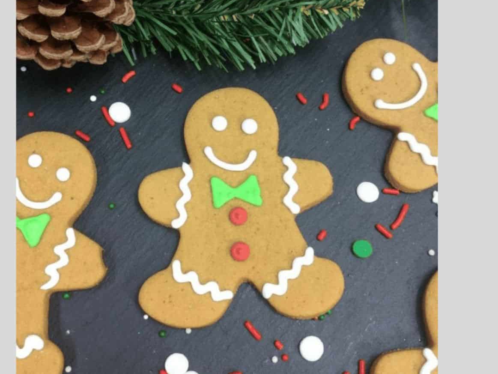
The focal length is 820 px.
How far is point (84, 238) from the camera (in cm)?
34.2
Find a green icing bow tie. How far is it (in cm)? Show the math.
Position in the image: (238, 192)
Edge pixels: (211, 191), (260, 192)
Span in the image = √((260 - 211)² + (192 - 191)²) = 49 px
Real span ≈ 2.1 cm
Depth = focal length · real span / span in the image = 820 · 2.1 / 49 = 35.1 cm
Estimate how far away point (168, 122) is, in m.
0.354
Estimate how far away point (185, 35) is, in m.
0.328
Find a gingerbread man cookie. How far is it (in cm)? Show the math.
Position in the image: (51, 239)
Edge pixels: (40, 372), (59, 134)
Span in the image = √((59 - 40)² + (372 - 134)²) = 239 px
Real span ≈ 9.9 cm
Depth = focal length · real span / span in the image = 820 · 9.9 / 239 = 34.0 cm
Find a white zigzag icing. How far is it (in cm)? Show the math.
Position in the image: (183, 197)
Edge pixels: (177, 228), (188, 164)
Span in the image = √((188 - 177)² + (228 - 164)²) = 65 px
Real span ≈ 2.7 cm
Depth = focal length · real span / span in the image = 820 · 2.7 / 65 = 34.1 cm
